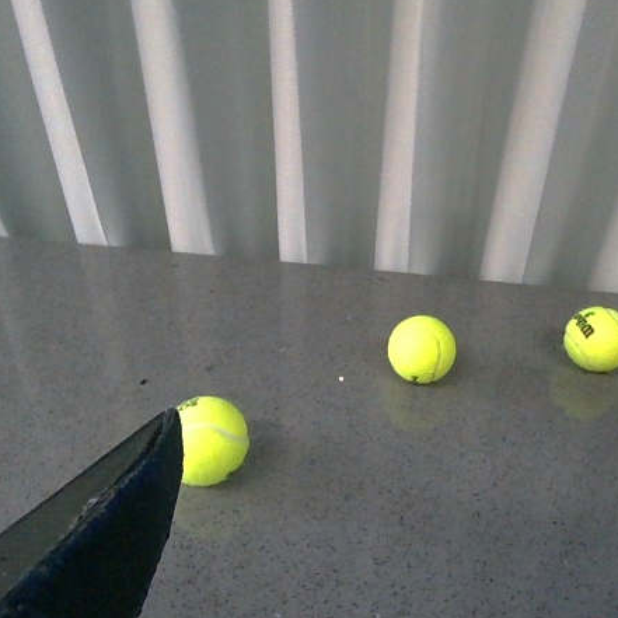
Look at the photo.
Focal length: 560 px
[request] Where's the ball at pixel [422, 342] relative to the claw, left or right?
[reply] Confirmed: right.
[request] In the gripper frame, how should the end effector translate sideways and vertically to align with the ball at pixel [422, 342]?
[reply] Move the gripper 5.5 cm to the right and 21.6 cm down.
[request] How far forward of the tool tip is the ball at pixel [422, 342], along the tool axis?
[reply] Roughly 36.7 cm.
